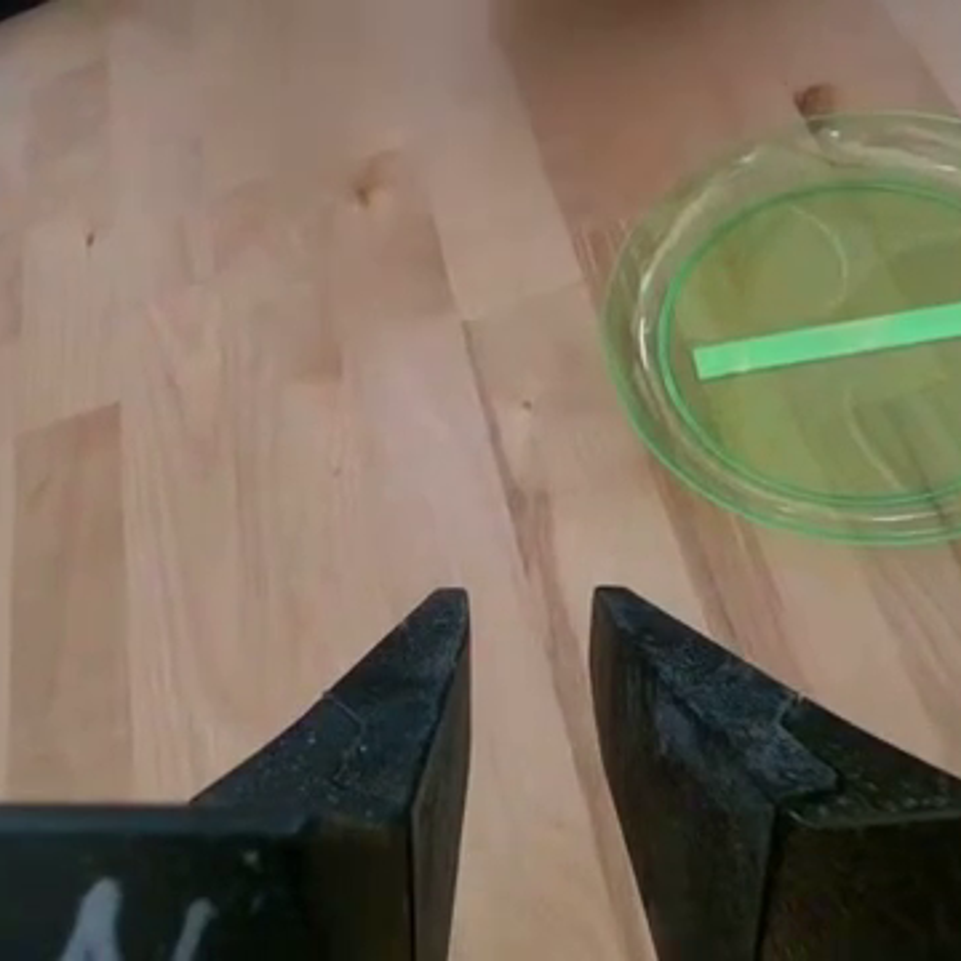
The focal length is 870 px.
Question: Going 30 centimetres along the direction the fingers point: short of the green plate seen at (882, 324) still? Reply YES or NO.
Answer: NO

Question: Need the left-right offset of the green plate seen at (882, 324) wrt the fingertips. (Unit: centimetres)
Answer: right: 12.5 centimetres

